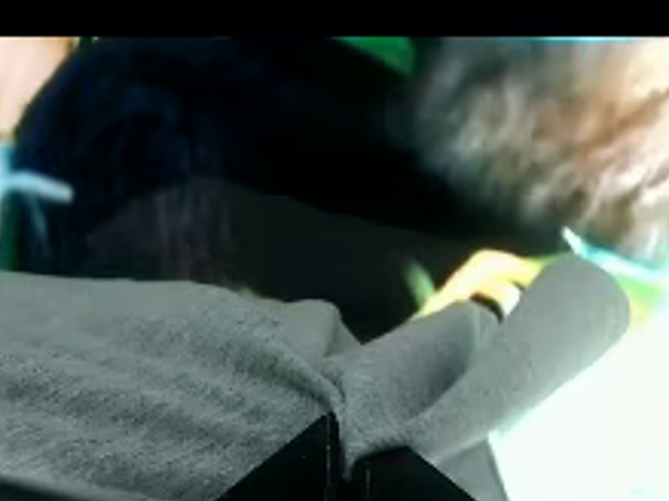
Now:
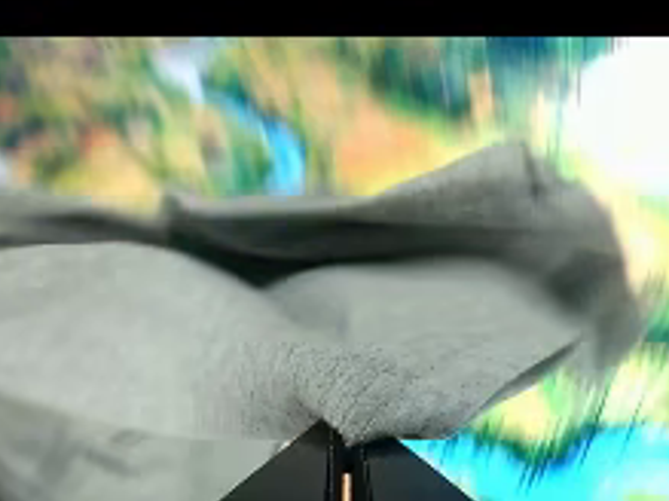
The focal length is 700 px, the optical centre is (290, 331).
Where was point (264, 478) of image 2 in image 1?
on the gripper
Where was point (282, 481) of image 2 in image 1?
on the gripper
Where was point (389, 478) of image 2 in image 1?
on the gripper
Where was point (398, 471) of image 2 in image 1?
on the gripper
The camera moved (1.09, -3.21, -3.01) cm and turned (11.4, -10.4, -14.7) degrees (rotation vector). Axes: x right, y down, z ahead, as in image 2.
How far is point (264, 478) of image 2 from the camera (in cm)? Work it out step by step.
Same point in image 1: it moves with the camera, so can't triangulate
Depth ≈ 12.5 cm
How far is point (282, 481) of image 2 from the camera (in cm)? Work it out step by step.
Same point in image 1: it moves with the camera, so can't triangulate
Depth ≈ 12.4 cm
